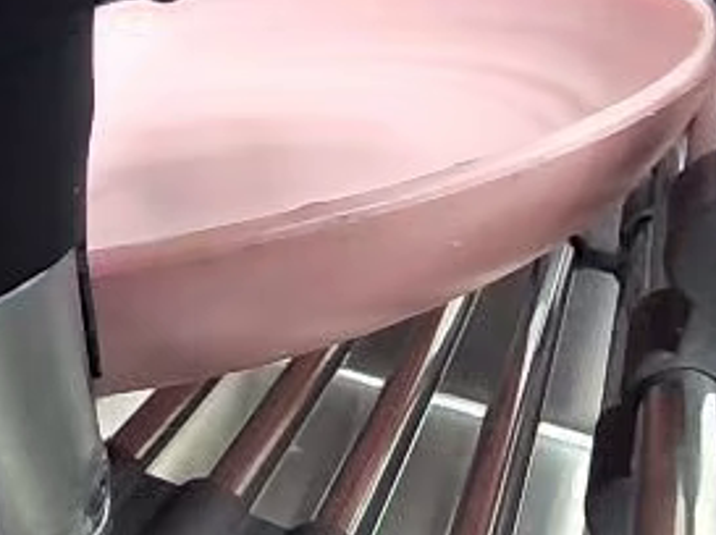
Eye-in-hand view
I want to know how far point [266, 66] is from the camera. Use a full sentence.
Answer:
The distance from the camera to point [266, 66] is 24.0 cm.
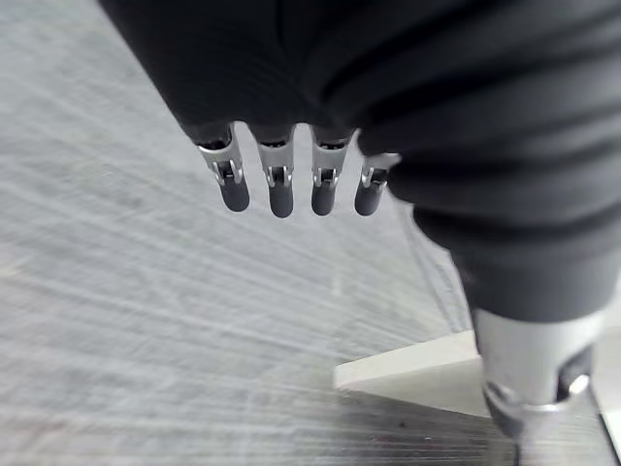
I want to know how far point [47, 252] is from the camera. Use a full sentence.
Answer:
The distance from the camera to point [47, 252] is 46.4 cm.
